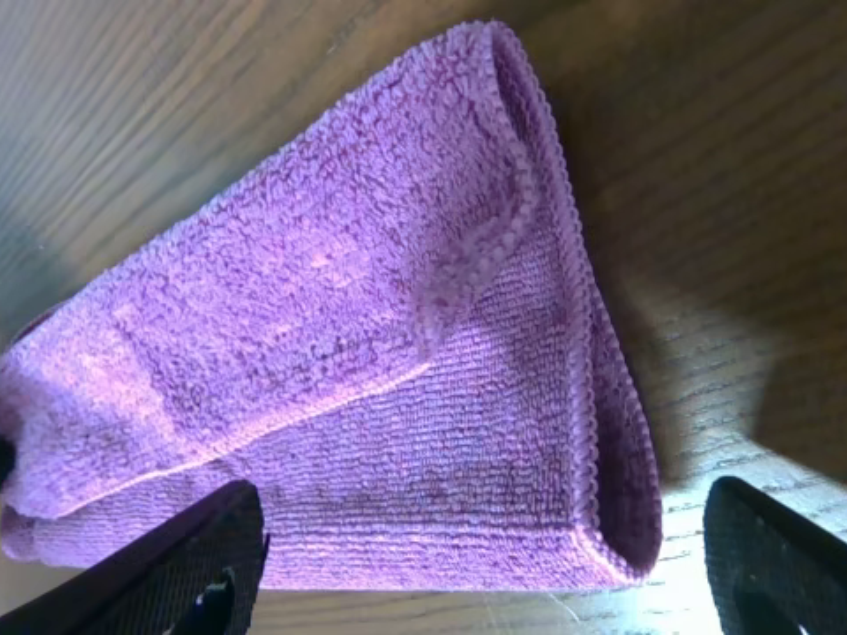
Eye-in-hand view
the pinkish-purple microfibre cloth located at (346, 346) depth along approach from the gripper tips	0.06 m
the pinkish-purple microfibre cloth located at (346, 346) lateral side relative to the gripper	Left
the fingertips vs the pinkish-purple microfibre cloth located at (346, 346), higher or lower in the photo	Lower
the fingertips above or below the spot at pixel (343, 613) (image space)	Above
